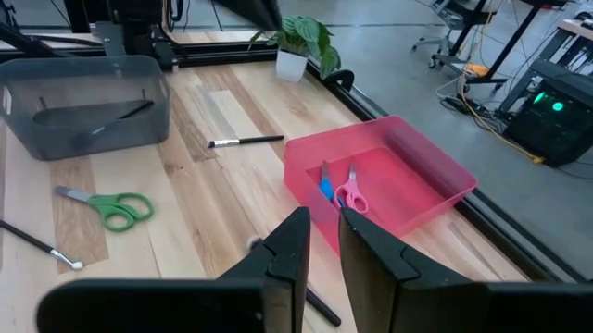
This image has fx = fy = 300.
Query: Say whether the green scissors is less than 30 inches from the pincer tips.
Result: Yes.
